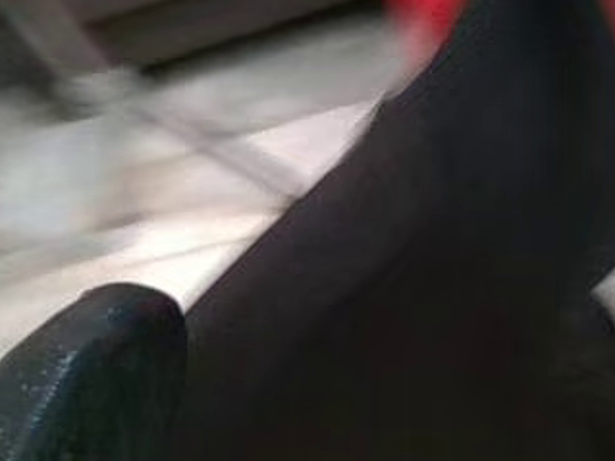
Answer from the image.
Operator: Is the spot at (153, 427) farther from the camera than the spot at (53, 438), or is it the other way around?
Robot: the spot at (153, 427)
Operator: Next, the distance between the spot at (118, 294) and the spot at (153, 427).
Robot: 17 mm
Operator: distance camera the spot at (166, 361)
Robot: 97 mm
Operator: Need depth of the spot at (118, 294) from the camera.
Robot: 97 mm
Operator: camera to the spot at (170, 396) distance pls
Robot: 98 mm
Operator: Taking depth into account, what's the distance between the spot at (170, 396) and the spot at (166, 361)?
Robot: 5 mm
